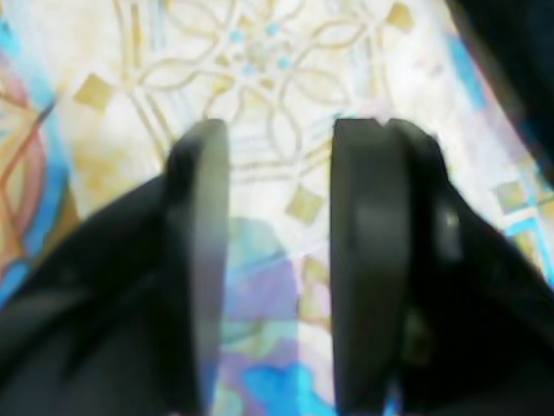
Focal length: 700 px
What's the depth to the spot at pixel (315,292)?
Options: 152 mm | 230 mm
152 mm
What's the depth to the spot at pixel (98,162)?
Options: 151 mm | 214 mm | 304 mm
151 mm
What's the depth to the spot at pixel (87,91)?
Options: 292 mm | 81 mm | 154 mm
154 mm
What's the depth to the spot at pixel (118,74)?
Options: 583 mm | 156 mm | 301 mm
156 mm
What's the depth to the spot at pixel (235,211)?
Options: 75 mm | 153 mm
153 mm
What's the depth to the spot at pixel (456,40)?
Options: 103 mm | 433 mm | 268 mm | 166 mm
166 mm
